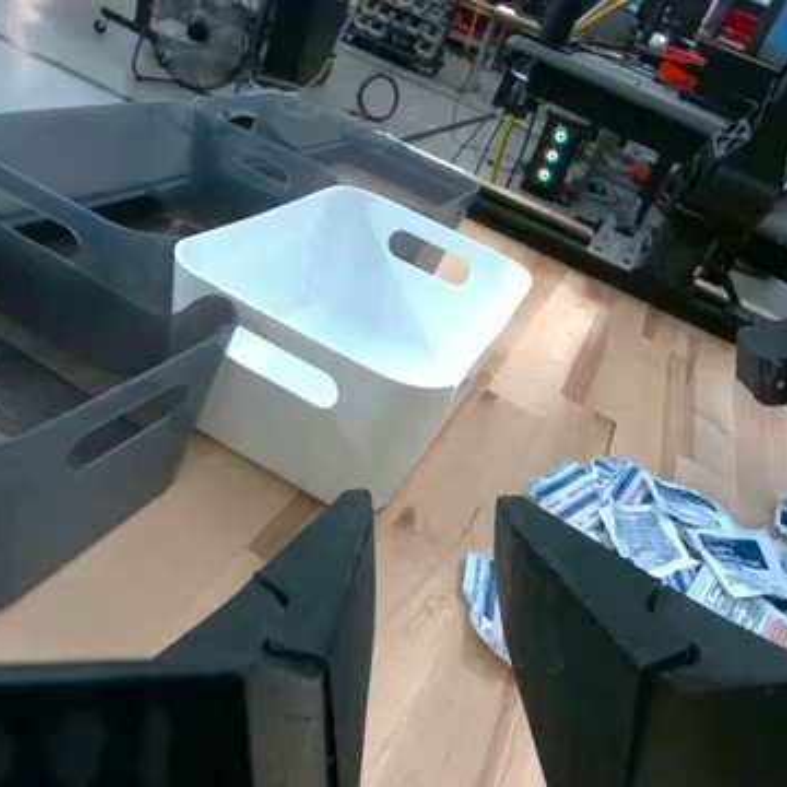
- Tool tip moves 60 cm along its heading. Still short of the white bin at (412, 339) afterwards?
= No
